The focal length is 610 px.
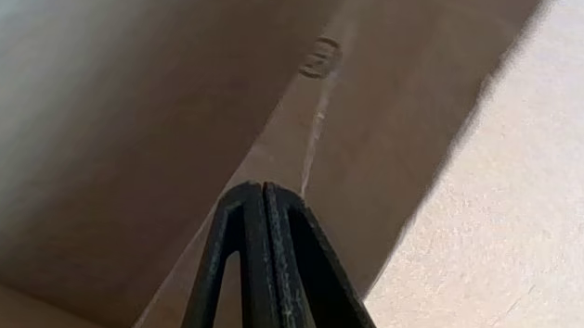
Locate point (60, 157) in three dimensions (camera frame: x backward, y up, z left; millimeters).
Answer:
(-241, 3, 97)

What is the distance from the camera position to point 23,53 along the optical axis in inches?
8.70

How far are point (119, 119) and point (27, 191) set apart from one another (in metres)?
0.049

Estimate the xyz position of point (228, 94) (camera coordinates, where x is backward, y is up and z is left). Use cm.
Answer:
(-28.6, 3.3, 3.1)

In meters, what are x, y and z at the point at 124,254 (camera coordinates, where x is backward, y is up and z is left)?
(-0.274, -0.043, 0.080)

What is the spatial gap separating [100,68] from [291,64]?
98 mm

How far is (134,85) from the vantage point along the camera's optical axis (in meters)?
0.254

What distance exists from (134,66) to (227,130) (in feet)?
0.192

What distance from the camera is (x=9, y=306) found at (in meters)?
0.224

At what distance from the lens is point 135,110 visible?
0.258 metres

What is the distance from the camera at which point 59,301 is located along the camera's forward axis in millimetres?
258

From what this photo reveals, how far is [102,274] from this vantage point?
10.63 inches

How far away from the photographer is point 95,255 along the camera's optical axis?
0.265m

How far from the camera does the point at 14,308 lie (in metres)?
0.225

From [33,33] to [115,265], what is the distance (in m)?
0.111

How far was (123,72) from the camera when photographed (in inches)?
9.84

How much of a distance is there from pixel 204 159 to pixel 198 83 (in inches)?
1.45
